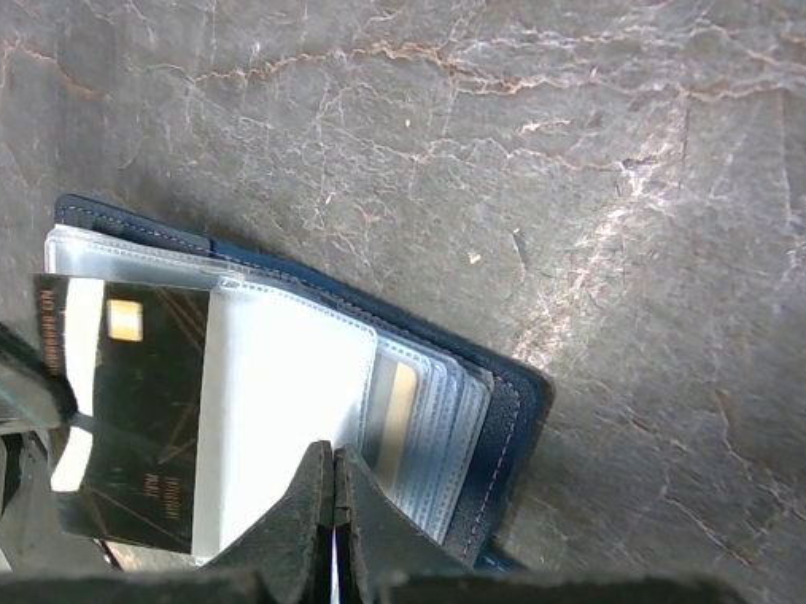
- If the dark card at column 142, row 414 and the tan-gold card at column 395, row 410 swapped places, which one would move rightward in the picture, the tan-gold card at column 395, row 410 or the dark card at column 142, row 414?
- the dark card
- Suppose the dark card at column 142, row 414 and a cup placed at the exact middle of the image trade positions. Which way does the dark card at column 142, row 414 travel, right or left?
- right
